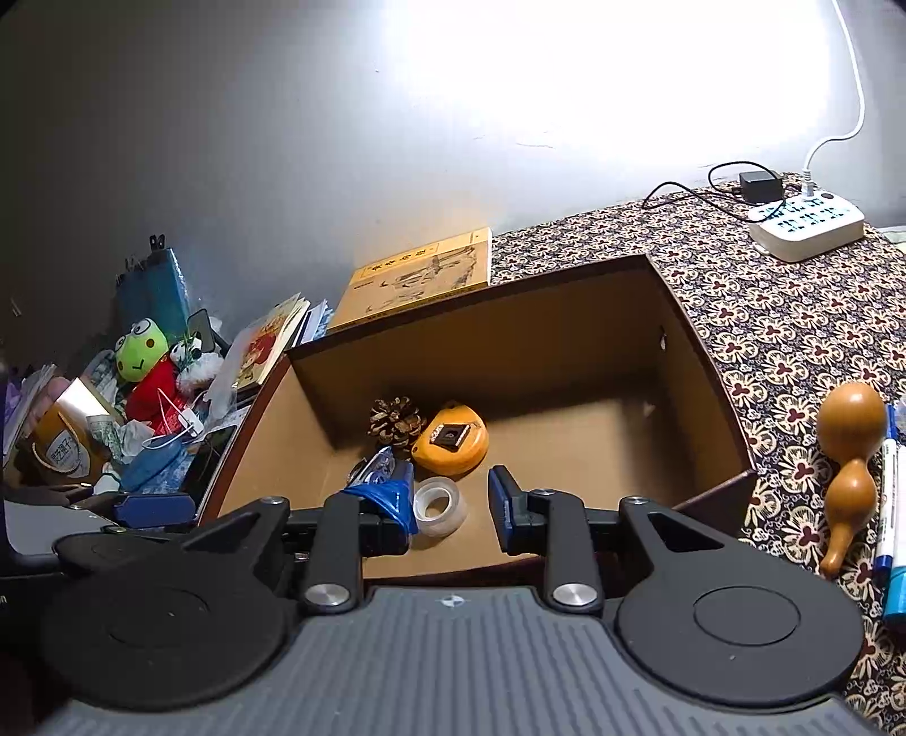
(1) Would a 2 cm gap between the fingers be too small for the pine cone? Return JSON.
Solution: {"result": true}
(2) Which way along the image's horizontal axis does the pine cone need to go to meet the dark brown box @ column 599, row 394? Reply with left or right. Return JSON.
Solution: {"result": "right"}
